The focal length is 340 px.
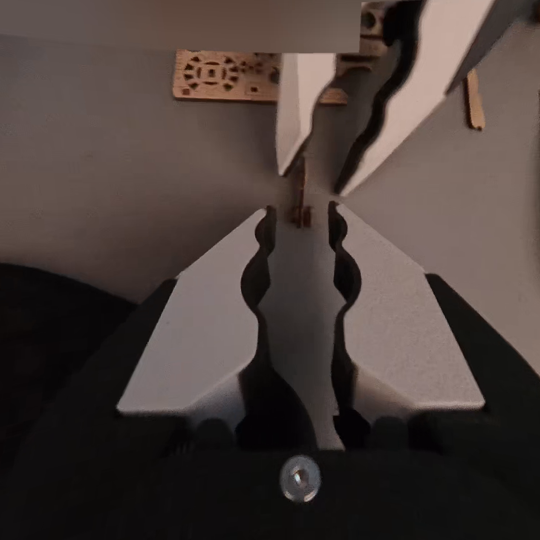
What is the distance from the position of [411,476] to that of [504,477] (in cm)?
1.6

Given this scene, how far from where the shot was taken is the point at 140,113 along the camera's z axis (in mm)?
188

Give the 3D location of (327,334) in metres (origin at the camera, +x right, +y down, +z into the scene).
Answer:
(0.028, 0.029, 0.159)

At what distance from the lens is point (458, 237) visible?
169 millimetres

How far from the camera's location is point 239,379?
2.84 inches

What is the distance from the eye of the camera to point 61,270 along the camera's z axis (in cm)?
16.8

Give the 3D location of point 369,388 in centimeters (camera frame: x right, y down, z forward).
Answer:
(2.0, 2.3, 6.9)

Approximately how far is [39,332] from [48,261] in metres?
0.041

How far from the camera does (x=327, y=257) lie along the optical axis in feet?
0.551

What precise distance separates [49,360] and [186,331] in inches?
3.40

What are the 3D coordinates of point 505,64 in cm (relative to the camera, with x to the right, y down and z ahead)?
(15.4, -13.4, 19.6)

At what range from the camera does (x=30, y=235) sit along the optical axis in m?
0.172

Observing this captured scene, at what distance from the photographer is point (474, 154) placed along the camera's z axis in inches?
7.11

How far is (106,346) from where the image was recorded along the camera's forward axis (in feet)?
0.268

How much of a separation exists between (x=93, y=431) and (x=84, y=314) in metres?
0.090

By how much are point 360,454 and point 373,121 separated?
0.462 ft

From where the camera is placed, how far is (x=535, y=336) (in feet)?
0.514
